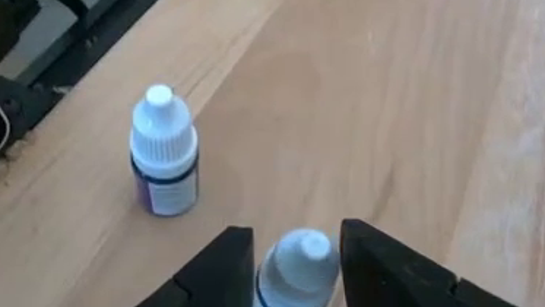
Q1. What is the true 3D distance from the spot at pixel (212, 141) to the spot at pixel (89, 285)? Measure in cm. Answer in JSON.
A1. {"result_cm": 6.0}

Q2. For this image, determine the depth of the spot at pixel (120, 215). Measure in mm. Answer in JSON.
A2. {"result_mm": 142}

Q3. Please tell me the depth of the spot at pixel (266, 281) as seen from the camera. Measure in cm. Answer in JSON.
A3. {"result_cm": 10.7}

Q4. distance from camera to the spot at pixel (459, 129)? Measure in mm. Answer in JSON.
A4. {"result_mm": 178}

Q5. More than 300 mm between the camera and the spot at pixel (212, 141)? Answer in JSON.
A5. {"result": false}

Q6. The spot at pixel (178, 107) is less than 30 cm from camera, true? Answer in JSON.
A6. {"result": true}

